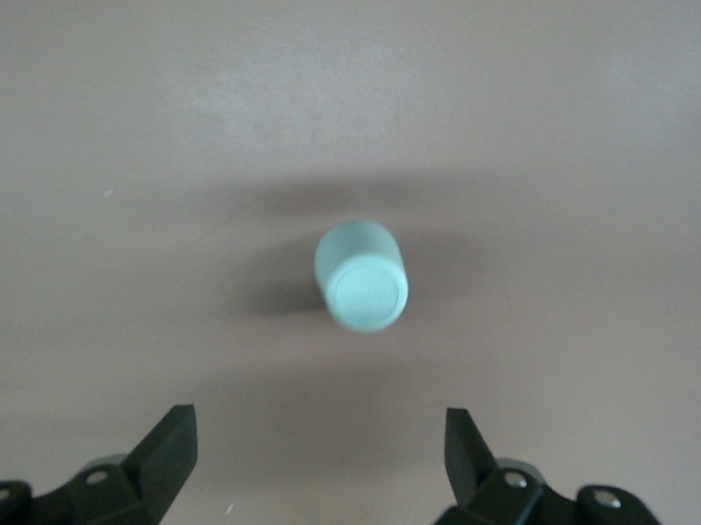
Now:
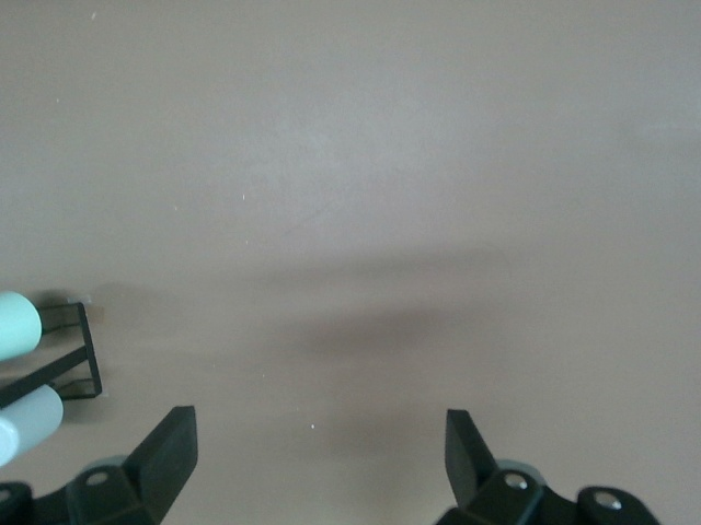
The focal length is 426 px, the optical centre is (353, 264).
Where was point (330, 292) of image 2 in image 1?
[250, 340]
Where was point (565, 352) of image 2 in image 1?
[572, 417]
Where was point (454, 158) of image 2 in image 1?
[441, 146]
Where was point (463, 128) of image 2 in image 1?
[459, 101]
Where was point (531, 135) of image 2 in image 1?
[560, 116]
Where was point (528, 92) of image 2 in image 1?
[562, 48]
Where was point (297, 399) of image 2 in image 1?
[205, 480]
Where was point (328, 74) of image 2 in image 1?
out of view
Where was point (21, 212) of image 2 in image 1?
out of view
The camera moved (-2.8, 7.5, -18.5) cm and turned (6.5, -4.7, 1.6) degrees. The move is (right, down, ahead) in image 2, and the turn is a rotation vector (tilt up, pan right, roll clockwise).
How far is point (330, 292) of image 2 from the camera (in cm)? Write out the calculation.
Match in image 1: (250, 340)
Lens distortion: small
With the camera's turn undone = (250, 340) rotated by (-6.5, 4.7, -1.6) degrees = (287, 392)
Disparity in y = 392 − 292 = 100 px
Pixels from centre = 392 − 264 = 128 px
Depth = (focal length × move down − pixels from centre × move ahead) / disparity = (426 × 7.5 − 128 × (-18.5)) / 100 = (3195 − (-2368)) / 100 = 5563 / 100 = 55.6 cm
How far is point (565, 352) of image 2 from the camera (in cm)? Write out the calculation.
Match in image 1: (572, 417)
Lens distortion: small
With the camera's turn undone = (572, 417) rotated by (-6.5, 4.7, -1.6) degrees = (636, 476)
Disparity in y = 476 − 352 = 124 px
Pixels from centre = 476 − 264 = 212 px
Depth = (focal length × move down − pixels from centre × move ahead) / disparity = (426 × 7.5 − 212 × (-18.5)) / 124 = (3195 − (-3922)) / 124 = 7117 / 124 = 57.4 cm
